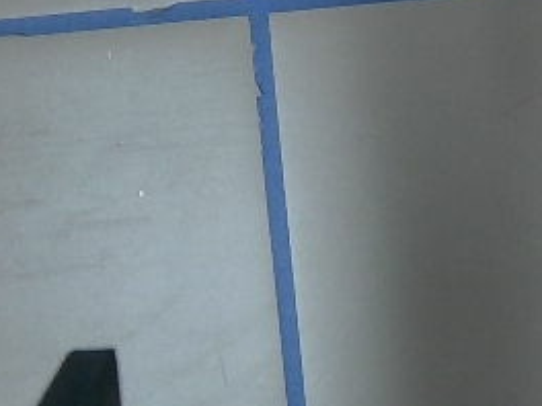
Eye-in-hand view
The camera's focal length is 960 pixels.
> Let me know the depth of the spot at pixel [368, 378]. Answer in centimetres.
~50.6 centimeters
> Depth to the spot at pixel [150, 70], please. Answer in centimetres.
~48.8 centimeters
> Range to the spot at pixel [419, 329]? Answer in centimetres.
~49.9 centimeters
